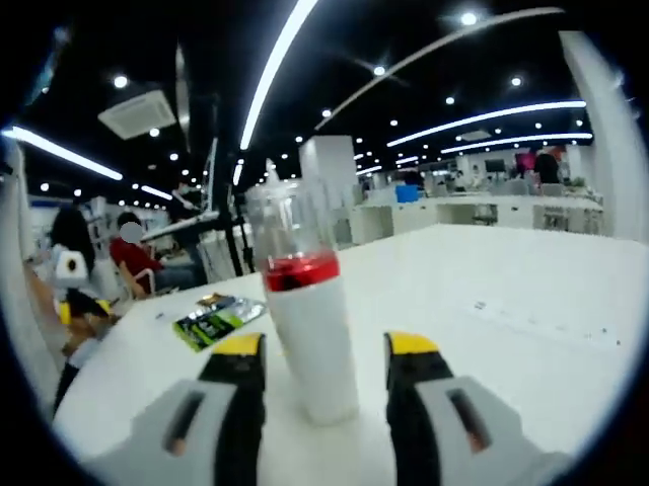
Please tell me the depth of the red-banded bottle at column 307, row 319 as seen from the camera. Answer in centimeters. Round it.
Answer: From the viewpoint of this photo, the red-banded bottle at column 307, row 319 is 9 centimeters away.
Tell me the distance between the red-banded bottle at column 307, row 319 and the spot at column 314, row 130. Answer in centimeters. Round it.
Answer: The red-banded bottle at column 307, row 319 and the spot at column 314, row 130 sit about 497 centimeters from each other.
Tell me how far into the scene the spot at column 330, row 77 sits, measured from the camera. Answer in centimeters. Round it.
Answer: The distance between the lens and the spot at column 330, row 77 is 241 centimeters.
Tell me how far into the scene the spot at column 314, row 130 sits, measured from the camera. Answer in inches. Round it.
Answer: Seen from the camera, the spot at column 314, row 130 lies at a depth of 171 inches.
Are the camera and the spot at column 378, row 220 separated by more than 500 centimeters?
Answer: Nope
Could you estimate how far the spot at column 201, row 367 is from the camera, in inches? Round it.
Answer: The spot at column 201, row 367 has a depth from the camera of 7 inches.
